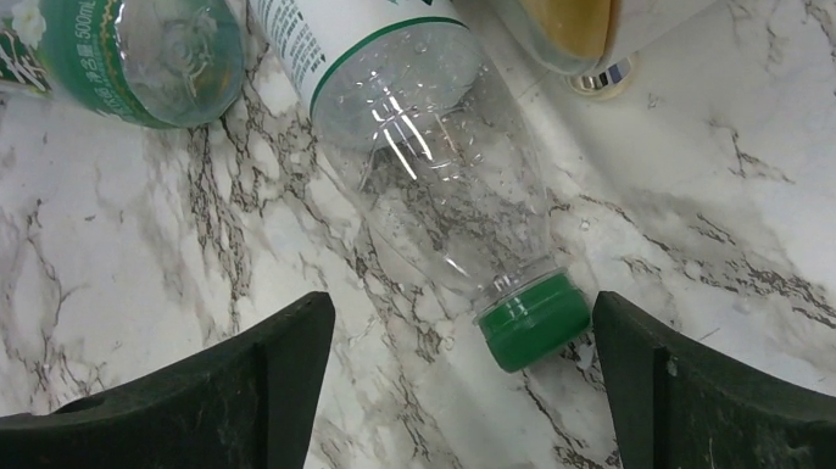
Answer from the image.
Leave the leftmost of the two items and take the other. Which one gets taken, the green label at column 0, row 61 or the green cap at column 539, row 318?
the green cap
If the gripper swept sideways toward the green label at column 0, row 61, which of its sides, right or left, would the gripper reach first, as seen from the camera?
right
